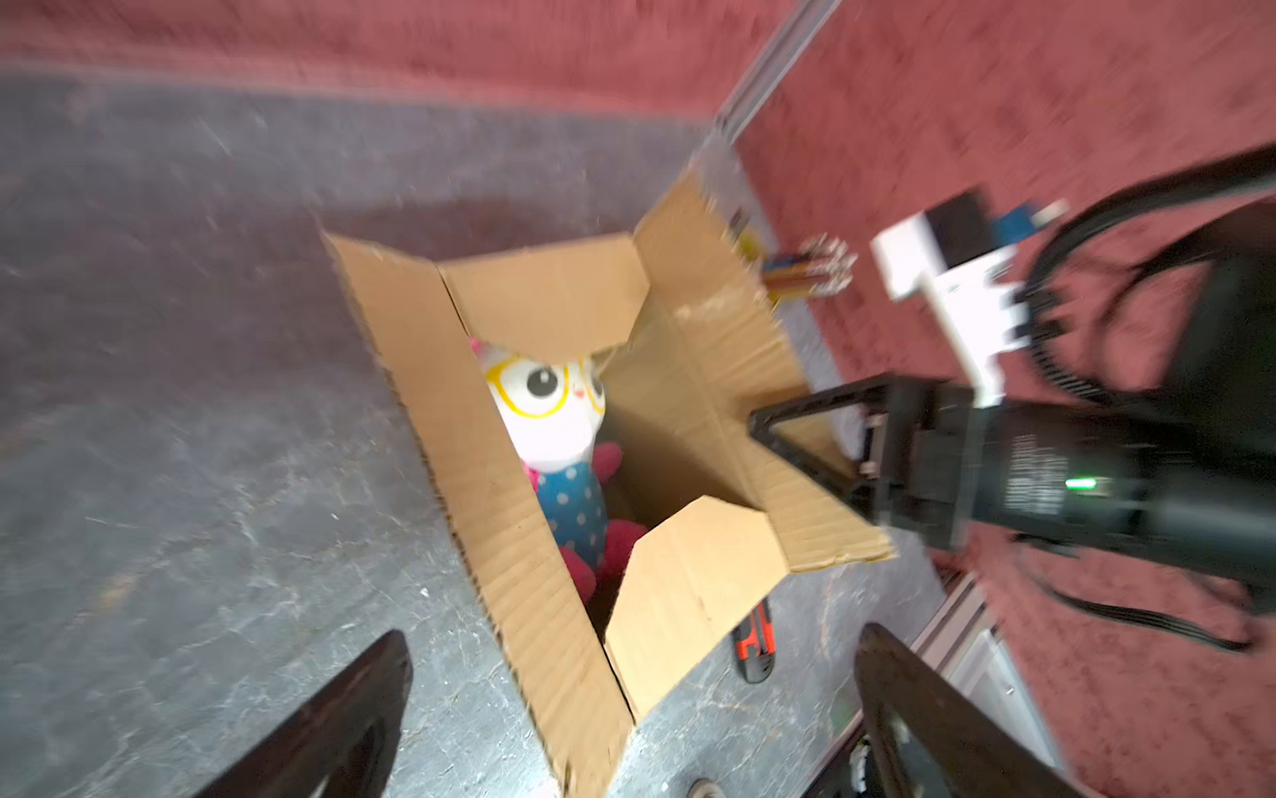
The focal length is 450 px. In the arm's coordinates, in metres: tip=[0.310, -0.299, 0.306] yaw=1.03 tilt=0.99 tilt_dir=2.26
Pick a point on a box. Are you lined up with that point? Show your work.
Box: at (658, 294)
Spot straight below the gripper: (524, 643)
Offset right in the picture ~ 0.086 m
Offset up in the picture ~ 0.199 m
Picture right, in the arm's axes = (cos(yaw), sin(yaw)) = (cos(1.03), sin(1.03)) = (0.515, 0.857)
Picture up, in the arm's axes = (-sin(yaw), cos(yaw)) = (-0.857, 0.515)
Move = offset right * picture right + offset up * picture up = 0.086 * (0.515, 0.857) + 0.199 * (-0.857, 0.515) = (-0.126, 0.176) m
New position = tip + move = (0.310, -0.299) + (-0.126, 0.176) = (0.184, -0.123) m
Distance to move = sqrt((-0.126)**2 + 0.176**2) = 0.216 m
Lined up (within 0.02 m)? 0.216 >= 0.02, so no
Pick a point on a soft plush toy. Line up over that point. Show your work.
Soft plush toy: at (551, 400)
Spot straight below the gripper: (524, 643)
Offset right in the picture ~ 0.029 m
Offset up in the picture ~ 0.129 m
Picture right, in the arm's axes = (cos(yaw), sin(yaw)) = (cos(1.03), sin(1.03)) = (0.515, 0.857)
Picture up, in the arm's axes = (-sin(yaw), cos(yaw)) = (-0.857, 0.515)
Move = offset right * picture right + offset up * picture up = 0.029 * (0.515, 0.857) + 0.129 * (-0.857, 0.515) = (-0.096, 0.091) m
New position = tip + move = (0.310, -0.299) + (-0.096, 0.091) = (0.214, -0.208) m
Distance to move = sqrt((-0.096)**2 + 0.091**2) = 0.132 m
Already lined up (within 0.02 m)? 0.132 >= 0.02, so no
